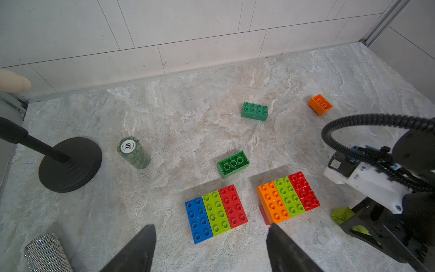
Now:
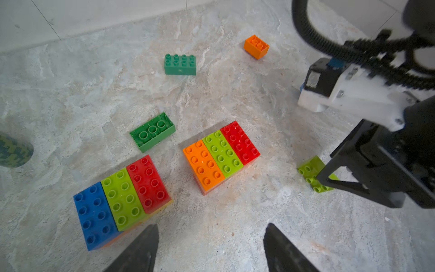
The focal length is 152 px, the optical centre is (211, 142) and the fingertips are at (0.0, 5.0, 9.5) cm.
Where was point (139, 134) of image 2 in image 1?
[224, 165]
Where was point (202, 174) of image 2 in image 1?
[273, 210]
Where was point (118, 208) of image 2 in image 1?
[214, 220]
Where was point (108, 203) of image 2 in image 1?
[207, 214]
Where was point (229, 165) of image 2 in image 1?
[294, 208]
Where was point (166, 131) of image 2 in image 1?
[243, 166]
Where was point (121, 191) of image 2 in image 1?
[216, 208]
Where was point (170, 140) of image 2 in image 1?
[243, 173]
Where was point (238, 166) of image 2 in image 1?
[301, 210]
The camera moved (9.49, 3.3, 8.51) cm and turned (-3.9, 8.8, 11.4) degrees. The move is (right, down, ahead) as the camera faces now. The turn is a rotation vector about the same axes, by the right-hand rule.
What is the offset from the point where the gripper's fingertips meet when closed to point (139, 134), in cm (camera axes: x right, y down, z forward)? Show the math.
Same point in image 1: (224, 165)
Lens distortion: small
Without the rotation = (224, 165) rotated by (3.9, -8.8, -11.4) degrees = (204, 154)
Parallax in x = 204 − 139 = 65 px
Pixels from centre = 204 − 211 = -7 px
Depth = (focal length × move right − pixels from centre × move ahead) / parallax = (152 × 9.49 − (-7) × 8.51) / 65 = (1442.48 − (-59.57)) / 65 = 1502.05 / 65 = 23.1 cm
Right of the camera = (x − centre x) × depth / focal length = (139 − 211) × 23.1 / 152 = -10.9 cm
Down from the camera = (y − centre y) × depth / focal length = (134 − 142) × 23.1 / 152 = -1.2 cm
Offset = (right, down, depth) − fingertips = (-10.9, -1.2, 23.1) − (0.0, 5.0, 9.5) = (-10.9, -6.2, 13.6) cm
If I closed now, would that point be between the fingertips? no
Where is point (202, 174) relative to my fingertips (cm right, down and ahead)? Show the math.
Same point in image 1: (273, 210)
Lens distortion: small
Without the rotation = (273, 210) rotated by (3.9, -8.8, -11.4) degrees = (256, 185)
Parallax in x = 256 − 202 = 54 px
Pixels from centre = 256 − 211 = 45 px
Depth = (focal length × move right − pixels from centre × move ahead) / parallax = (152 × 9.49 − 45 × 8.51) / 54 = (1442.48 − 382.95) / 54 = 1059.53 / 54 = 19.6 cm
Right of the camera ≈ -1.2 cm
Down from the camera ≈ 3.9 cm
Offset = (right, down, depth) − fingertips = (-1.2, 3.9, 19.6) − (0.0, 5.0, 9.5) = (-1.2, -1.1, 10.1) cm
If I closed now, would that point be between the fingertips? no
